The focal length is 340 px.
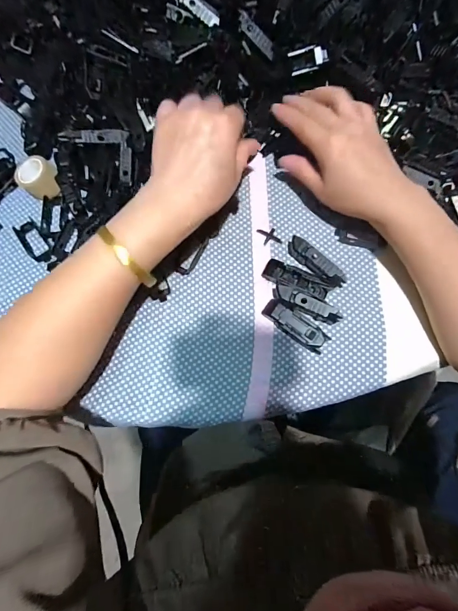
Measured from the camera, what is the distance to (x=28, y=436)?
8.96 inches

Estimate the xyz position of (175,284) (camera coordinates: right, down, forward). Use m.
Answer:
(-0.052, -0.020, 0.351)

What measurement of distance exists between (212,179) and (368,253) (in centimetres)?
17.3

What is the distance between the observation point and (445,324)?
28.5 cm

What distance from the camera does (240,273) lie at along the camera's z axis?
0.348m

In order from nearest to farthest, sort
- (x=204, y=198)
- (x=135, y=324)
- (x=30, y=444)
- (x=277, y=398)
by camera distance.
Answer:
(x=30, y=444)
(x=204, y=198)
(x=277, y=398)
(x=135, y=324)

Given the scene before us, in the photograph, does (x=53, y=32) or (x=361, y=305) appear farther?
(x=53, y=32)

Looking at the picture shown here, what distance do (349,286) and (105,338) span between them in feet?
0.748

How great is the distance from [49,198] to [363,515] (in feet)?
1.443

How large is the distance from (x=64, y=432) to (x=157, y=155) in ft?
0.705

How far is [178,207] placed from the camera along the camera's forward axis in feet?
0.881

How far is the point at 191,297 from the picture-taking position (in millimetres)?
346

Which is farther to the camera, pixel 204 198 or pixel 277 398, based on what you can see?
pixel 277 398

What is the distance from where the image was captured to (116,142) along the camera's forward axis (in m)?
0.360

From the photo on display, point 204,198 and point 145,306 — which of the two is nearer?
point 204,198

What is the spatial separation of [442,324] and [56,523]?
31.5cm

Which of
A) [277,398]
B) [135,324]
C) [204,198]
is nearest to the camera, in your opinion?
[204,198]

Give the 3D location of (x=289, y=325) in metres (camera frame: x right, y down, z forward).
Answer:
(0.056, 0.019, 0.314)

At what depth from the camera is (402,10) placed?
0.344m

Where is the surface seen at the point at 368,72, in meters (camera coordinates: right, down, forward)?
(0.134, -0.222, 0.325)

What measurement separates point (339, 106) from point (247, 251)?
15.4cm

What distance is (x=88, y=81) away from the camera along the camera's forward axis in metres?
0.386

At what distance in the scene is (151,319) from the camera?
343mm
